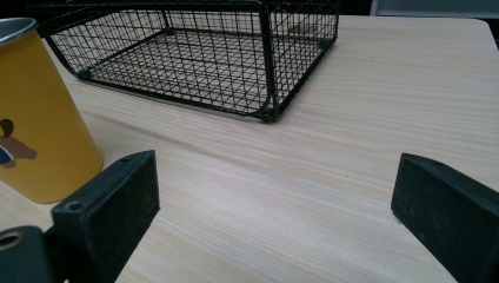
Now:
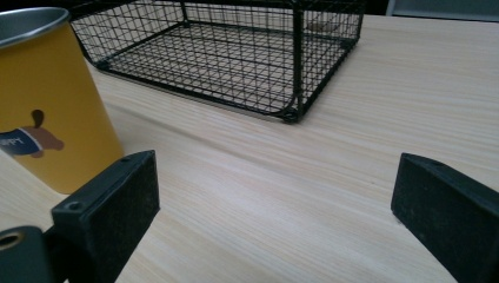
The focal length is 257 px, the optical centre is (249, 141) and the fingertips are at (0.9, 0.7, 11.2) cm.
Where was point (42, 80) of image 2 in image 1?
[9, 89]
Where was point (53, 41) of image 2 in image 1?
[18, 50]
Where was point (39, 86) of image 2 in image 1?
[6, 95]
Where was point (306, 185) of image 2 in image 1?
[283, 182]
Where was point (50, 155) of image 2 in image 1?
[22, 164]
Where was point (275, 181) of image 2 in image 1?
[253, 179]
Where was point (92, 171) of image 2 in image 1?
[72, 180]
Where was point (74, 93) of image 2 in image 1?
[45, 102]
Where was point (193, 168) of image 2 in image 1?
[172, 171]
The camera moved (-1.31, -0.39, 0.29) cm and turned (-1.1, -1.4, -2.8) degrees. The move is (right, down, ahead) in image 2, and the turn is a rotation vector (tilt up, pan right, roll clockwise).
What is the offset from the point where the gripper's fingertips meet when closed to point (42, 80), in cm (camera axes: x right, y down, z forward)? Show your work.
In image 1: (9, 89)
Lens distortion: small
With the camera's turn undone = (9, 89) rotated by (1.1, 1.4, 2.8) degrees = (22, 74)
Parallax in x = 22 − 42 = -20 px
Pixels from centre = 22 − 249 = -227 px
Depth = (focal length × move right − pixels from centre × move ahead) / parallax = (257 × (-1.31) − (-227) × 0.29) / (-20) = (-336.67 − (-65.83)) / (-20) = -270.84 / (-20) = 13.5 cm
Right of the camera ≈ -11.0 cm
Down from the camera ≈ -3.3 cm
Offset = (right, down, depth) − fingertips = (-11.0, -3.3, 13.5) − (0.9, 0.7, 11.2) = (-11.9, -4.0, 2.3) cm
Between the fingers? no
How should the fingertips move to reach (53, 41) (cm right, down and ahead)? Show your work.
In image 1: (18, 50)
Lens distortion: small
With the camera's turn undone = (18, 50) rotated by (1.1, 1.4, 2.8) degrees = (32, 35)
Parallax in x = 32 − 53 = -21 px
Pixels from centre = 32 − 249 = -217 px
Depth = (focal length × move right − pixels from centre × move ahead) / parallax = (257 × (-1.31) − (-217) × 0.29) / (-21) = (-336.67 − (-62.93)) / (-21) = -273.74 / (-21) = 13.0 cm
Right of the camera = (x − centre x) × depth / focal length = (53 − 249) × 13.0 / 257 = -9.9 cm
Down from the camera = (y − centre y) × depth / focal length = (41 − 141) × 13.0 / 257 = -5.1 cm
Offset = (right, down, depth) − fingertips = (-9.9, -5.1, 13.0) − (0.9, 0.7, 11.2) = (-10.8, -5.8, 1.8) cm
Between the fingers? no
